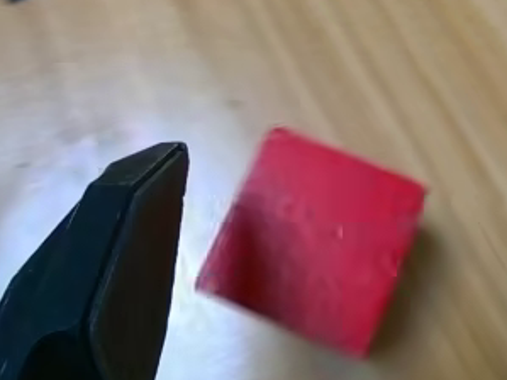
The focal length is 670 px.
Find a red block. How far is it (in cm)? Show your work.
Pixel: (312, 238)
Edges: (279, 322), (353, 154)
Apparent size = sqrt((353 - 279)^2 + (322 - 154)^2) = 184 px
Real size: about 3.9 cm
Depth = focal length * real size / apparent size = 670 * 3.9 / 184 = 14.2 cm
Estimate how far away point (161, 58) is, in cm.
20.1
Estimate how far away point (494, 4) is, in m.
0.203
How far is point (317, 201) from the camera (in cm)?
14.4
